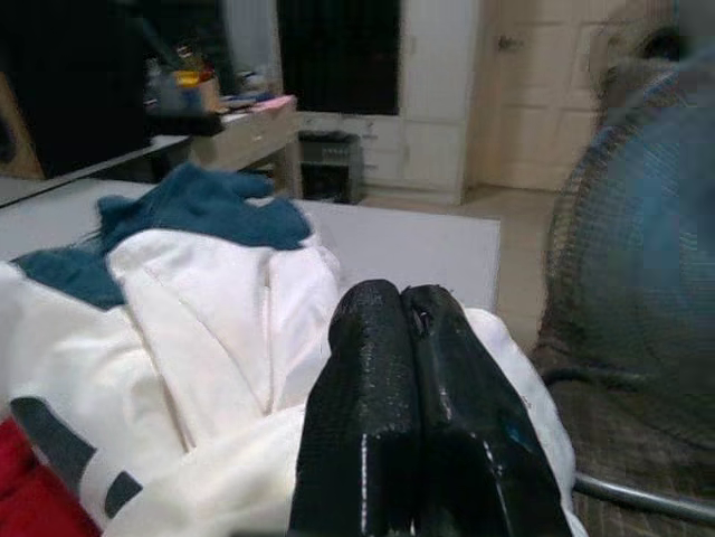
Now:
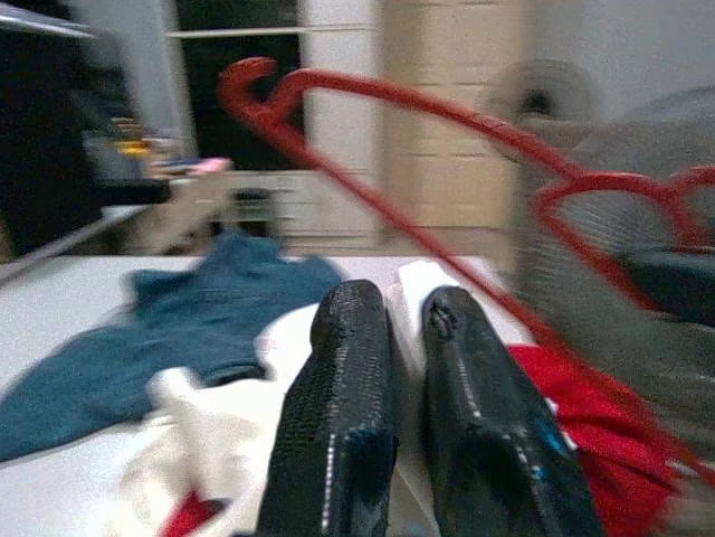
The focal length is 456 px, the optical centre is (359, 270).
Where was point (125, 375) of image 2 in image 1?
hidden
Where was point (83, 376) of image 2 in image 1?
hidden
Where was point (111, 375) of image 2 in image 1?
hidden
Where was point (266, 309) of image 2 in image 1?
hidden
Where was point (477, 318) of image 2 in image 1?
on the gripper
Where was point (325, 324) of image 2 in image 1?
on the gripper
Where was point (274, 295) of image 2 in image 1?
hidden
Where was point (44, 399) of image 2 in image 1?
out of view
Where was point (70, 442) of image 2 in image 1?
out of view
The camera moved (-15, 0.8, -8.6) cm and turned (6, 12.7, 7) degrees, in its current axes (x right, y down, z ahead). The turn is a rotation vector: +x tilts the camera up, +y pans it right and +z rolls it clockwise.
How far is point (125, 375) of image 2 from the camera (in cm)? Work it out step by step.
In image 1: hidden, so can't triangulate
Estimated depth ≈ 40.2 cm
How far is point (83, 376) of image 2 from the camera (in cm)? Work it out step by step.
In image 1: hidden, so can't triangulate
Estimated depth ≈ 40.8 cm
